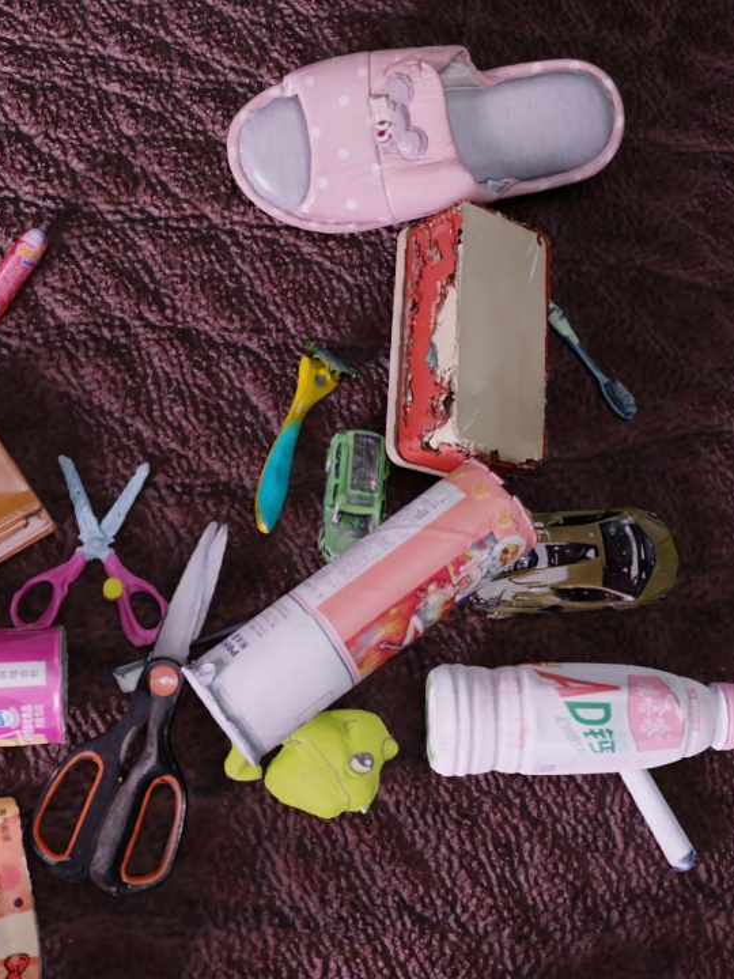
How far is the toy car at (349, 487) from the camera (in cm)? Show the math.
Edges: (344, 429), (332, 559)
Physical size across the view ≈ 8.4 cm
Size in pixels = √((344 − 332)² + (559 − 429)²) = 131 px
Focal length ≈ 1250 px
Distance = focal length × physical size ÷ size in pixels = 1250 × 8.4 ÷ 131 = 80.2 cm
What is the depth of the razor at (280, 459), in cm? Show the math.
Edges: (328, 351), (266, 533)
Physical size across the view ≈ 12.4 cm
Size in pixels = √((328 − 266)² + (533 − 351)²) = 192 px
Distance = focal length × physical size ÷ size in pixels = 1250 × 12.4 ÷ 192 = 80.7 cm
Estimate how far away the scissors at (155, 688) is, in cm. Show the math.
Edges: (217, 522), (96, 885)
Physical size across the view ≈ 22.7 cm
Size in pixels = √((217 − 96)² + (885 − 522)²) = 383 px
Distance = focal length × physical size ÷ size in pixels = 1250 × 22.7 ÷ 383 = 74.1 cm
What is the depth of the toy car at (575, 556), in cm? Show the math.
Edges: (475, 594), (676, 580)
Physical size across the view ≈ 13.2 cm
Size in pixels = √((676 − 475)² + (594 − 580)²) = 201 px
Distance = focal length × physical size ÷ size in pixels = 1250 × 13.2 ÷ 201 = 82.1 cm
